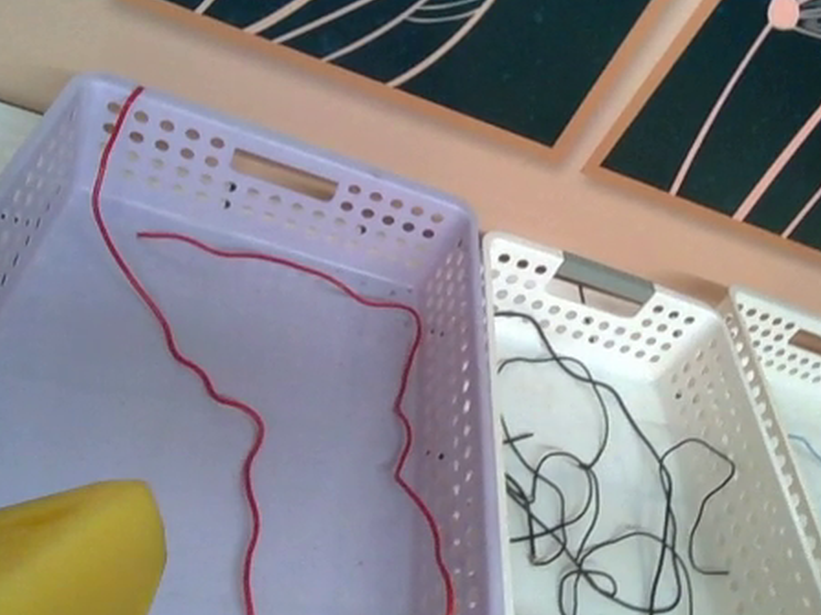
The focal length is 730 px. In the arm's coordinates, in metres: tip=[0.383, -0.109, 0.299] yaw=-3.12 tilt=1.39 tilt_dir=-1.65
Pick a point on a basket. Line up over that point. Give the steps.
Basket: at (35, 363)
Going straight down, the gripper lands: below the image
Error right in the image: about -0.125 m
Error up in the image: about 0.199 m
Image right, in the arm's axes = (cos(yaw), sin(yaw)) = (cos(-3.12), sin(-3.12)) = (-1.000, -0.022)
Image up, in the arm's axes = (-sin(yaw), cos(yaw)) = (0.022, -1.000)
Move = error right * image right + error up * image up = -0.125 * (-1.000, -0.022) + 0.199 * (0.022, -1.000) = (0.129, -0.196) m
Goal = tip + move = (0.383, -0.109) + (0.129, -0.196) = (0.512, -0.305) m
Length of the move = sqrt(0.129^2 + (-0.196)^2) = 0.235 m
Lined up before the move (within 0.02 m)? 0.235 >= 0.02, so no
